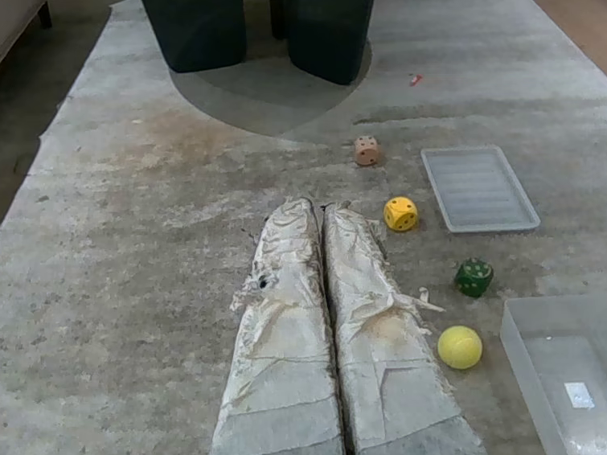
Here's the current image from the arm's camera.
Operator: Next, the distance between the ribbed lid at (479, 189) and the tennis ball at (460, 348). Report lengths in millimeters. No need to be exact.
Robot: 450 mm
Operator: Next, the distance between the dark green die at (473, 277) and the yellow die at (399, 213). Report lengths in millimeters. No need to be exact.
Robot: 195 mm
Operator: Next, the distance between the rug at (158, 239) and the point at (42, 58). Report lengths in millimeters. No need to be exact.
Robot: 1006 mm
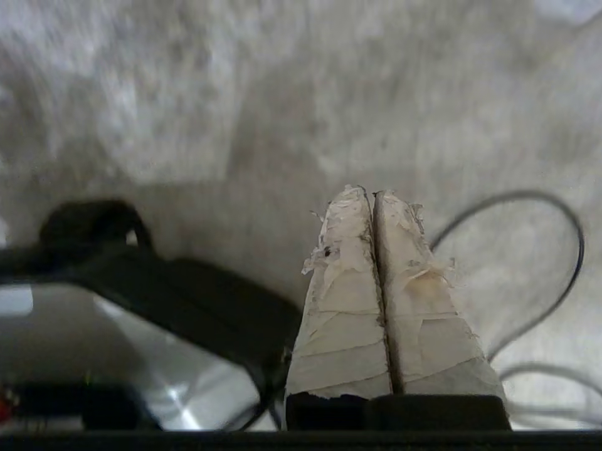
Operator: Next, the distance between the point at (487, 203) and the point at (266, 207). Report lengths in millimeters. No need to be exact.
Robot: 283 mm
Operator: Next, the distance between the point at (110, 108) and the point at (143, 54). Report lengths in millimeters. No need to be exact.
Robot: 81 mm
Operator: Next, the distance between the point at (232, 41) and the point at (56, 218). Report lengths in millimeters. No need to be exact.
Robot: 297 mm
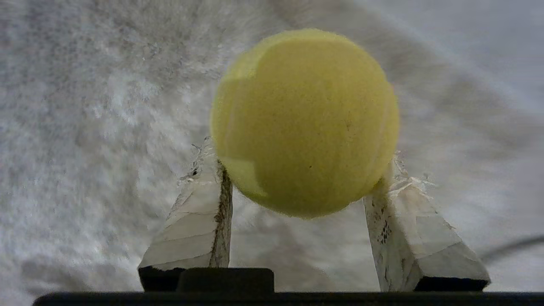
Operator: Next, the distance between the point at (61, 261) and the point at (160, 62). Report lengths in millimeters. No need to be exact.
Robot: 332 mm
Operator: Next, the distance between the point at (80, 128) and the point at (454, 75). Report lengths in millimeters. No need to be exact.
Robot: 338 mm
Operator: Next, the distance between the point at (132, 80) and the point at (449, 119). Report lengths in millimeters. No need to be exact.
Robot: 281 mm
